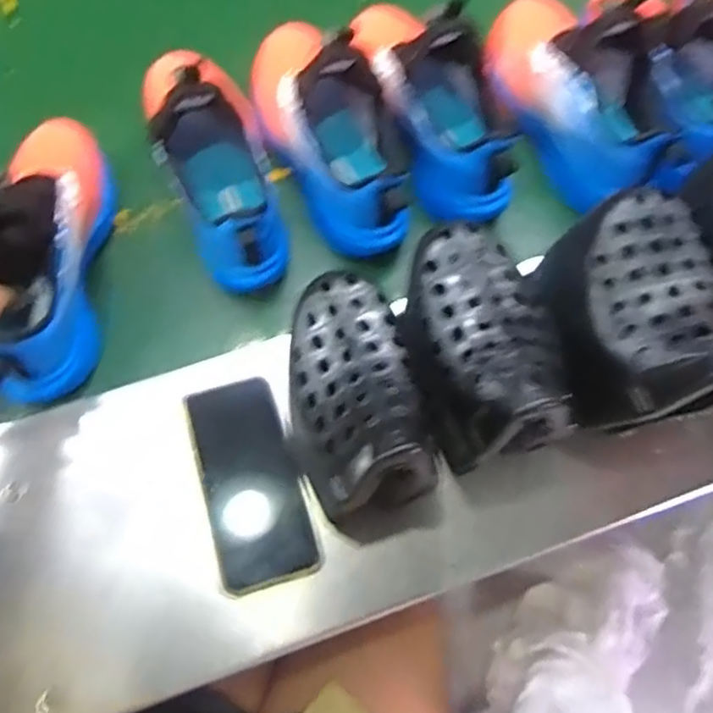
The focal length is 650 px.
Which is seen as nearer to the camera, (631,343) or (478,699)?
(631,343)

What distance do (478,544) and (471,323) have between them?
21.4 cm

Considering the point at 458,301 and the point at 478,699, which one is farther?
the point at 478,699

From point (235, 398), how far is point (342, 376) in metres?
0.15

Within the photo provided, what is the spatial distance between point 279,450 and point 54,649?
0.22 meters

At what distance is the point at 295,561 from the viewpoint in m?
0.49

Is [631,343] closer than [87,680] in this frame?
Yes

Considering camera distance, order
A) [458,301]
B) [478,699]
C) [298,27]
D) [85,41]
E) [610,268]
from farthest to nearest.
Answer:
[85,41], [478,699], [298,27], [610,268], [458,301]

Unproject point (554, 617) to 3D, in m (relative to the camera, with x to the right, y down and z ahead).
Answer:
(0.209, 0.276, 0.685)

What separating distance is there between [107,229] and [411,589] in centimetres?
42.1

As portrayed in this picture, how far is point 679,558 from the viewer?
31.93 inches

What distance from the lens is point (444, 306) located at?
38.8 cm

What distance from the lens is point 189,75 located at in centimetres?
48.8

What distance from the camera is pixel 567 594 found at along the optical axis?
0.67m

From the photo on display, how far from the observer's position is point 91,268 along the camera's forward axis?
59.3cm

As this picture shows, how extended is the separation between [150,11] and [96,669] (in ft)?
2.59

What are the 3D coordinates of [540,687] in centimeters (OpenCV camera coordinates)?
(16.1, 28.9, 56.5)

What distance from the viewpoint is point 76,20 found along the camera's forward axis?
0.82 metres

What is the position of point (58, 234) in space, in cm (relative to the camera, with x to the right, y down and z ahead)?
(-23.0, -9.4, 49.9)

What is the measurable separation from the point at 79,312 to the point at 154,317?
0.258 feet

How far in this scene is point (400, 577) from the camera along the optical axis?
51.9 centimetres

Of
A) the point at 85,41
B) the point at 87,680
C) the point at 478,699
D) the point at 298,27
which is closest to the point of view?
the point at 87,680

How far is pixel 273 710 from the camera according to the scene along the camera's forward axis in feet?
2.08
